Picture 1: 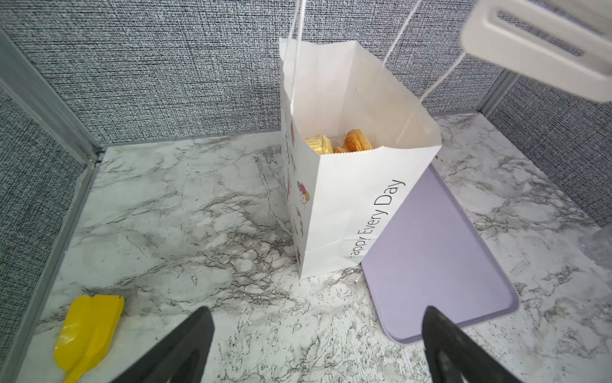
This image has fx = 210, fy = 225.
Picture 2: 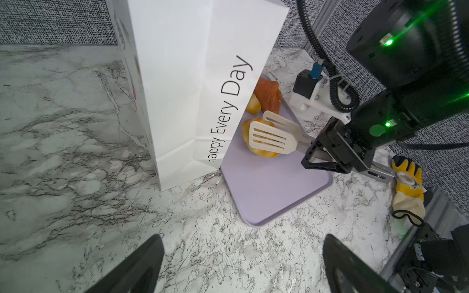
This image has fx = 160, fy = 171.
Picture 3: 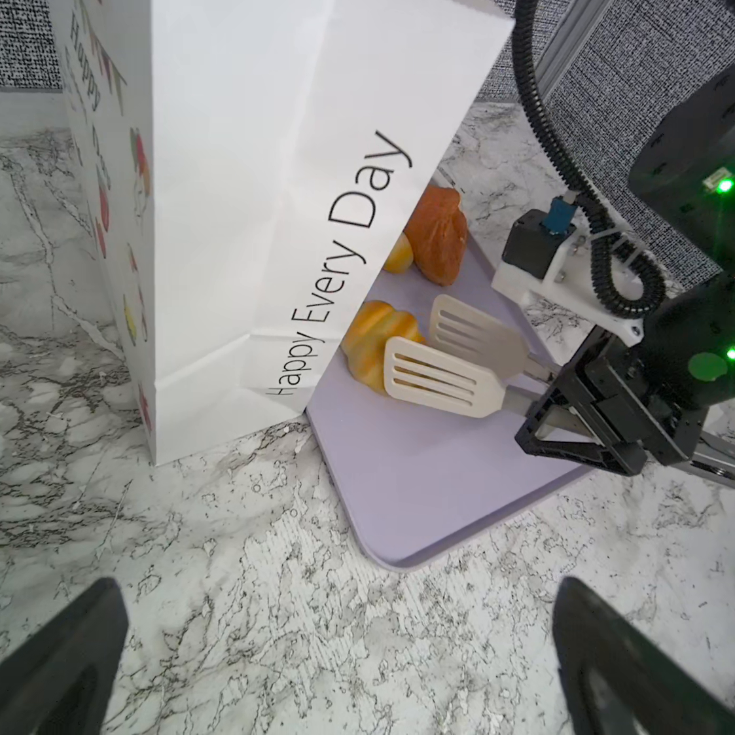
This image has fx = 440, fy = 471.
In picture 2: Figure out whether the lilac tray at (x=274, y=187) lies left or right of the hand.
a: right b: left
a: right
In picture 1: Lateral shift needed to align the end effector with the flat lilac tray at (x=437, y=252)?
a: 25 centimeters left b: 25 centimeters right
b: 25 centimeters right
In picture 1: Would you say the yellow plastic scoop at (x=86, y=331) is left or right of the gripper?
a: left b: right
a: left
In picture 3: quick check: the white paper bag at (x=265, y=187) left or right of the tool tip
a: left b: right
a: left
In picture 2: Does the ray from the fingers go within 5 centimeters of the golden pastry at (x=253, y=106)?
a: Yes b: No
a: Yes
